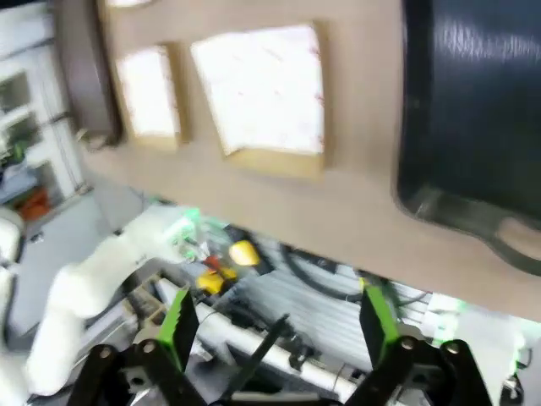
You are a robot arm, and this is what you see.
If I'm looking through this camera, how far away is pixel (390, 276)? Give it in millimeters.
329 mm or so.

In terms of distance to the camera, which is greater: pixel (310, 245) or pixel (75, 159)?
Farther: pixel (75, 159)

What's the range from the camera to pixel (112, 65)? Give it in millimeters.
I'd say 447 mm.

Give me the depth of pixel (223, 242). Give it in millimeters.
Roughly 765 mm from the viewpoint.

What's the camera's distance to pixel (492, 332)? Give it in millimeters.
380 mm from the camera.

